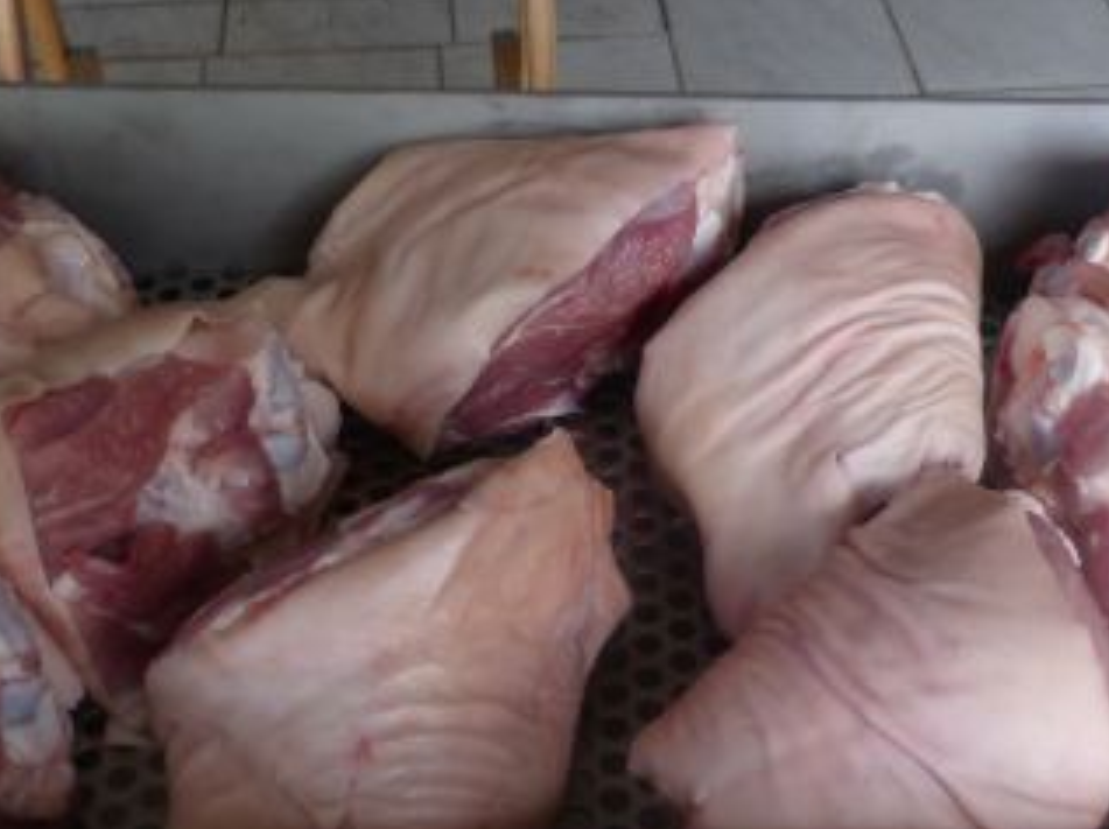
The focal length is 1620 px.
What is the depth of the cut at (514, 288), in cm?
71.8
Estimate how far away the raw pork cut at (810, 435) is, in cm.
60.1
